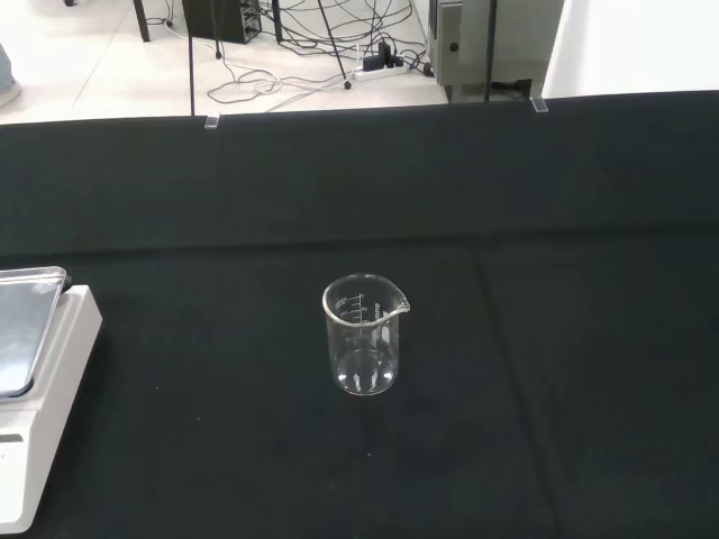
**Question:** What's the distance to pixel <674, 75> from the camera position, in feet?
**Answer:** approximately 4.8 feet

**Question:** What's the distance to pixel <219, 100> from the camera position, in feet?
**Answer:** approximately 8.7 feet

**Question:** What's the distance to pixel <134, 75> from the camera position, in feet?
**Answer:** approximately 9.1 feet

**Question:** What's the distance to pixel <234, 233> from the camera position, in feet?
**Answer:** approximately 2.7 feet

